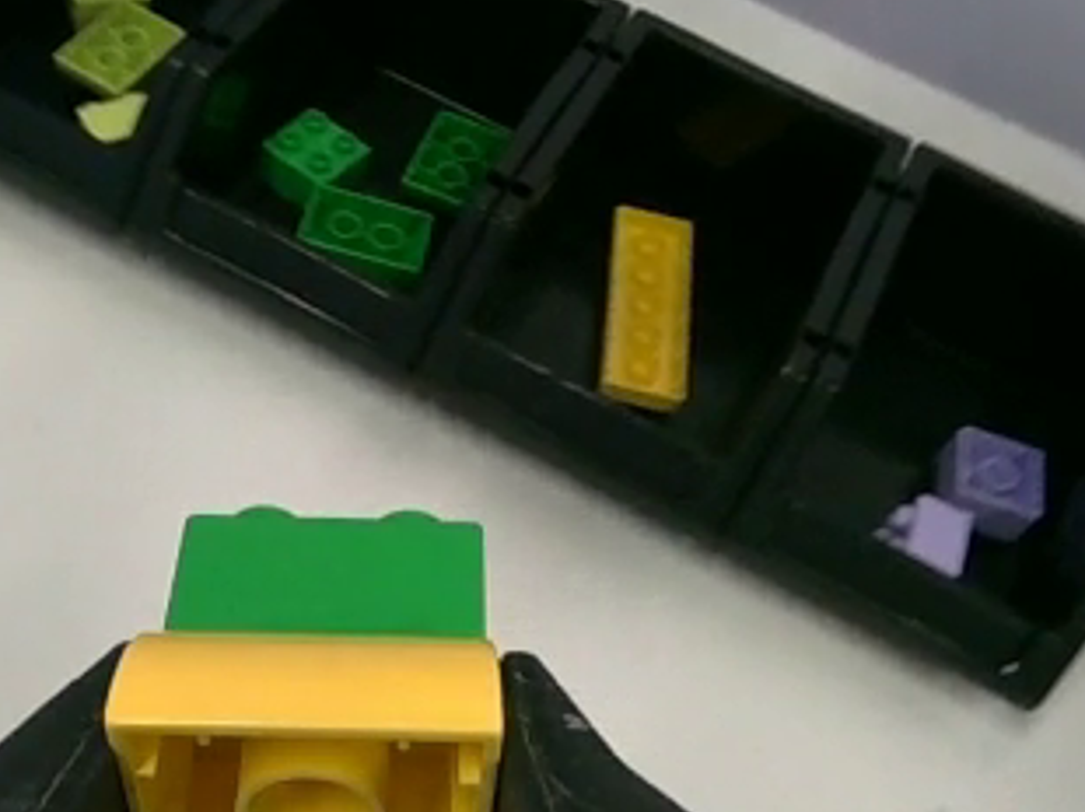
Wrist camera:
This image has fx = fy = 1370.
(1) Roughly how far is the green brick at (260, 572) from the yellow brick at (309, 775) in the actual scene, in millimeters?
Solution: 23
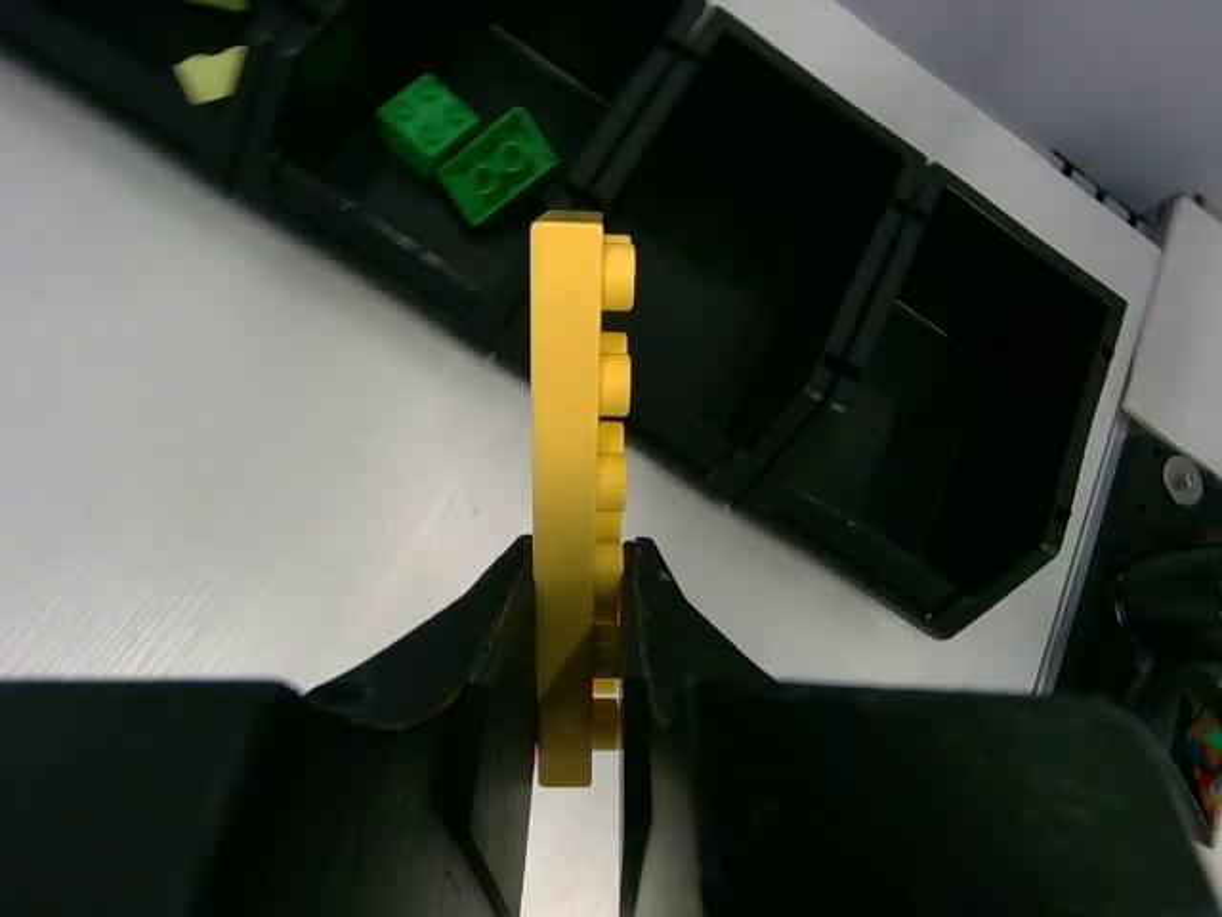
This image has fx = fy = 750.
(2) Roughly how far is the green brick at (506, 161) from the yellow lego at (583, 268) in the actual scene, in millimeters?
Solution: 261
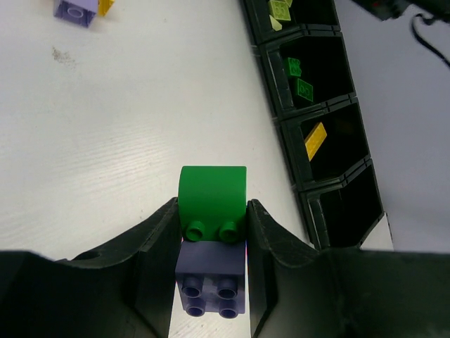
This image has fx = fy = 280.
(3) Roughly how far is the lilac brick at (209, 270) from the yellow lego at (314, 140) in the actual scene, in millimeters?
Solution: 446
